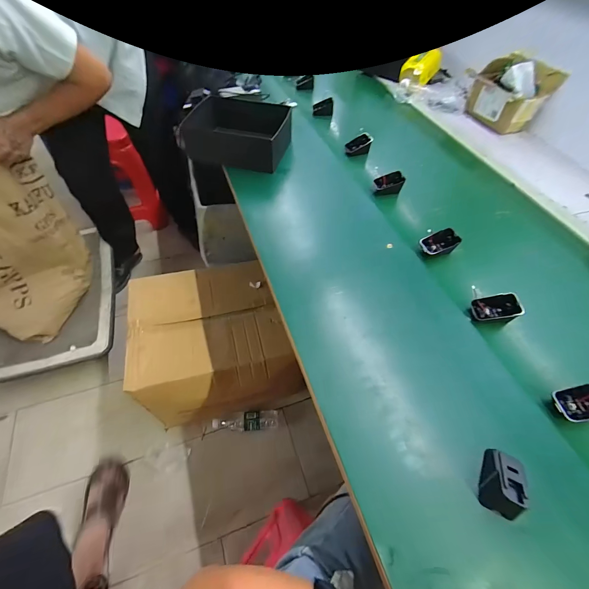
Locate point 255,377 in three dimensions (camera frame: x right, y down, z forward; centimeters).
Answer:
(-11.0, 23.5, 84.0)

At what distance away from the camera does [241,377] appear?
0.819 m

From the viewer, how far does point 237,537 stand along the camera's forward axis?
3.038 ft

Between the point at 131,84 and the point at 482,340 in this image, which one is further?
the point at 131,84

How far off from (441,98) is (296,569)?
1320mm

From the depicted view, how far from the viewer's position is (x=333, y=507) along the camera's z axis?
1.592 feet

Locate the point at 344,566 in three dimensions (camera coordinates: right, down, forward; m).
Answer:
(0.068, 0.372, 0.404)

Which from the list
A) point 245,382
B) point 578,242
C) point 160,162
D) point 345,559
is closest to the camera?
point 345,559

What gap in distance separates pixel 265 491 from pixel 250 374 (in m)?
0.479

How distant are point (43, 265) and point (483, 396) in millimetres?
1349

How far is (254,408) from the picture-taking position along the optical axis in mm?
1088

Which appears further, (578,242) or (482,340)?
(578,242)

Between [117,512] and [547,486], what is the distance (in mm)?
984

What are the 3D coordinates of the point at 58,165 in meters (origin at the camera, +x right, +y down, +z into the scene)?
(-0.862, -0.473, 1.081)

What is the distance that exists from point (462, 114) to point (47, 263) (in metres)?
1.490

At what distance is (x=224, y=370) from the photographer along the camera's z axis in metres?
0.802

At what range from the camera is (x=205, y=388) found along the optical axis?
80.8cm

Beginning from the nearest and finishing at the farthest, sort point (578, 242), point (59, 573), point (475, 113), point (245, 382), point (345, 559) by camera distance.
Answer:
point (345, 559)
point (59, 573)
point (578, 242)
point (245, 382)
point (475, 113)

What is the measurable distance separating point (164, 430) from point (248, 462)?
0.315 m

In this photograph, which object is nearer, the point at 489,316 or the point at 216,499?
the point at 489,316

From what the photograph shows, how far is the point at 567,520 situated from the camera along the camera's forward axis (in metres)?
0.364

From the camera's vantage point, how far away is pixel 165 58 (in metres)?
0.942

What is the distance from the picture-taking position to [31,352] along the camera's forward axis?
3.581 feet
